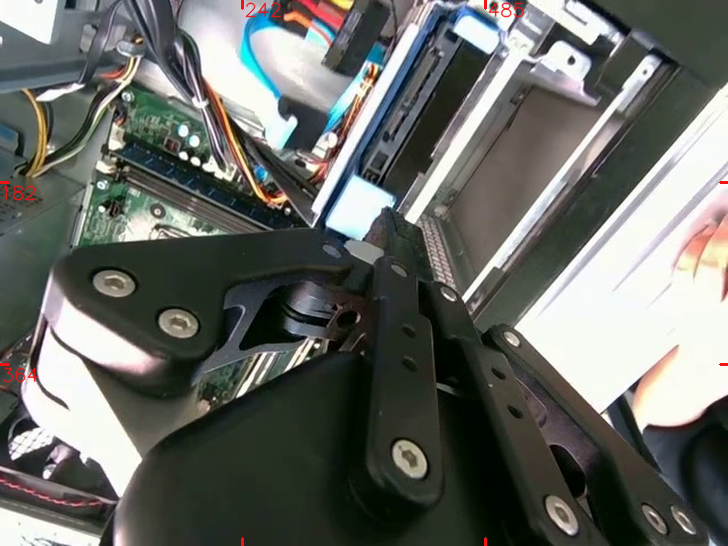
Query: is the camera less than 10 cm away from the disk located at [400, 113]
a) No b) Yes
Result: a) No
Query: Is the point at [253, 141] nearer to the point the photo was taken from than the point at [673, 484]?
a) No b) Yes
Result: b) Yes
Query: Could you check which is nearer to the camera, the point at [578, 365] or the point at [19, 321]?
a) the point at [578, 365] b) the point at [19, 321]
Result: b) the point at [19, 321]
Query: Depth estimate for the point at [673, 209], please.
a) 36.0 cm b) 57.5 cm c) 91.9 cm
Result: a) 36.0 cm
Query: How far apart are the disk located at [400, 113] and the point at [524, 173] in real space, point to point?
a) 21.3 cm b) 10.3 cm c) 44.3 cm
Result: b) 10.3 cm
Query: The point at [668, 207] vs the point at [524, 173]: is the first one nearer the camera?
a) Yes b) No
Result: b) No
